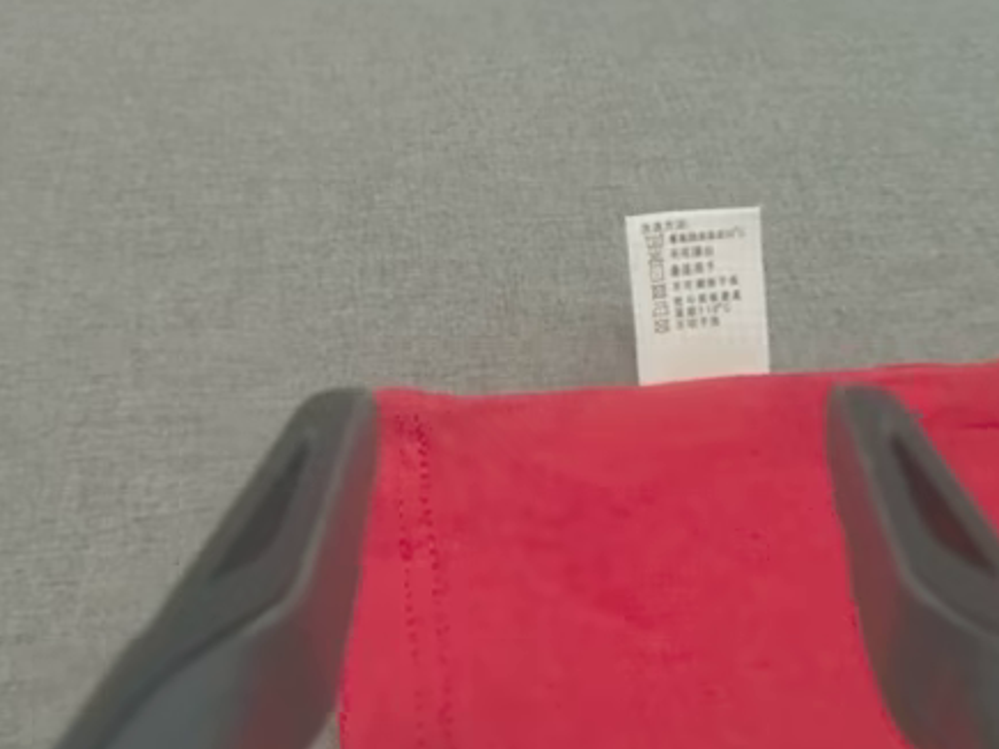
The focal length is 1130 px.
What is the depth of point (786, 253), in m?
0.250
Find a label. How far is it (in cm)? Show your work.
Position in the image: (697, 292)
Endpoints: (691, 209), (705, 376)
Apparent span = √((705 − 691)² + (376 − 209)²) = 168 px
Physical span ≈ 3.2 cm
Distance from the camera = focal length × physical span / apparent span = 1130 × 3.2 / 168 = 21.5 cm
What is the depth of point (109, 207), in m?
0.245
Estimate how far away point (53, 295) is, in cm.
22.8
